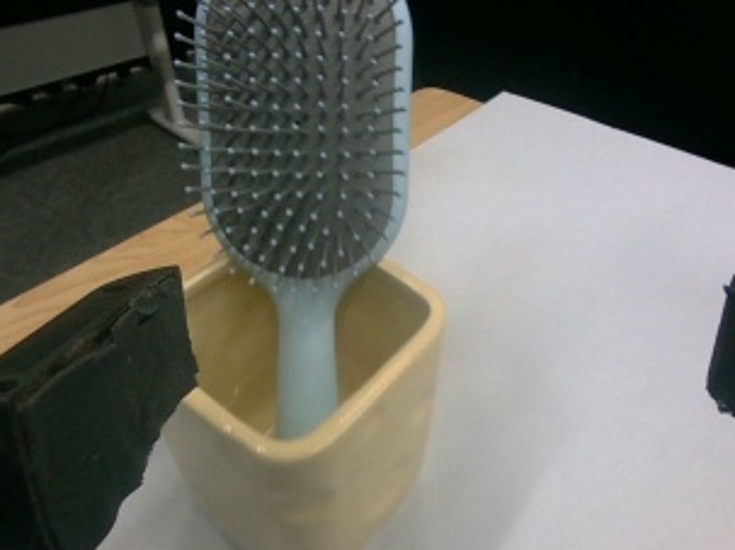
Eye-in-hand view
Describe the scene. A pale blue paddle hairbrush stands handle-down in a glossy, cream-yellow square container. The container sits on a white sheet over a wooden table, with dark gripper fingers at the left and right edges. Behind the table, the background is mostly dark.
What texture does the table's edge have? Light wood grain
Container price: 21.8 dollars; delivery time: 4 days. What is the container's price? The container's price is 21.8 dollars.
Estimate depth: pixel (195, 291). Report lengths in mm. No need to be exact. Tell me briefly. Its depth is about 187mm.
Can you tell me whether pixel (675, 231) or the cup at (326, 476) is closer to the camera? Tell me briefly. The cup at (326, 476) sits closer.
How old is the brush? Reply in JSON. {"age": null, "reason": "can't tell from the photo"}
What's the range from the camera to the hairbrush at (304, 136)? Report lengths in mm. No need to be exact. Tell me briefly. It's roughly 165mm from the lens.
What is the Euclidean distance between the hairbrush at (304, 136) and the cup at (326, 476)? Report lengths in mm. No need to be exact. Tell me briefly. roughly 101mm
